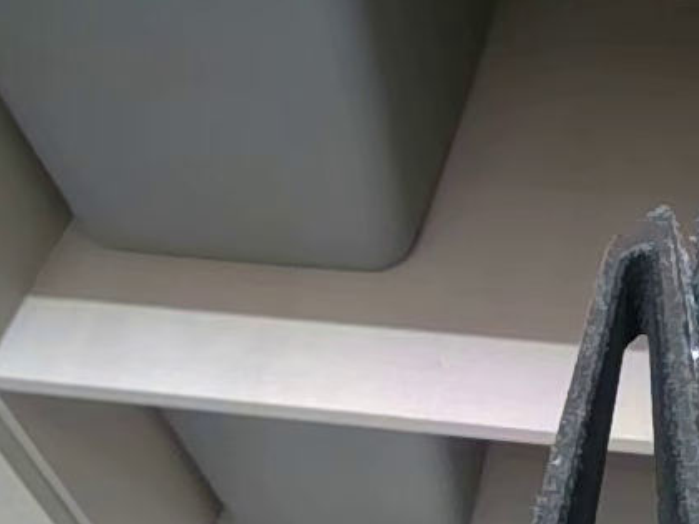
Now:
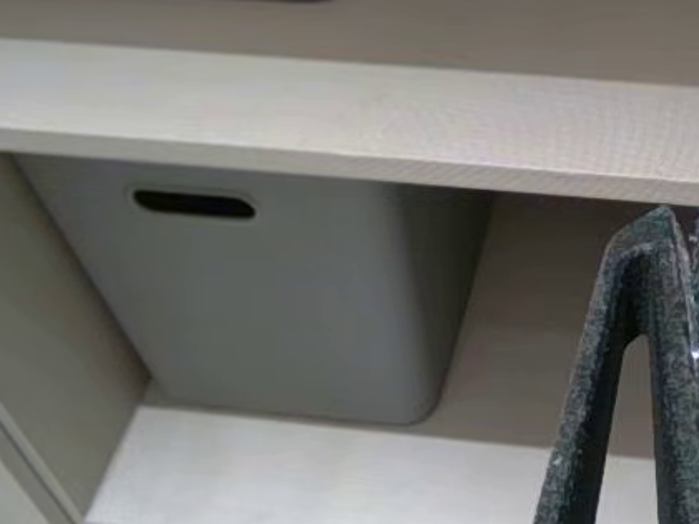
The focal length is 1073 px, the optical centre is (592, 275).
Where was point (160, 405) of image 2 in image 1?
out of view
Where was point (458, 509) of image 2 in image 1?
out of view
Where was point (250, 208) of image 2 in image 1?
hidden
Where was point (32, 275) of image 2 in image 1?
[139, 450]
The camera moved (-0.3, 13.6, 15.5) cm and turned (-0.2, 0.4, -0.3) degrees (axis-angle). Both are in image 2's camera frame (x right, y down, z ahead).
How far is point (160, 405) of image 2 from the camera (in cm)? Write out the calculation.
In image 1: out of view, so can't triangulate
Depth ≈ 88.2 cm
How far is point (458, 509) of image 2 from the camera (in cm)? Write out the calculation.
In image 1: out of view, so can't triangulate
Depth ≈ 82.6 cm
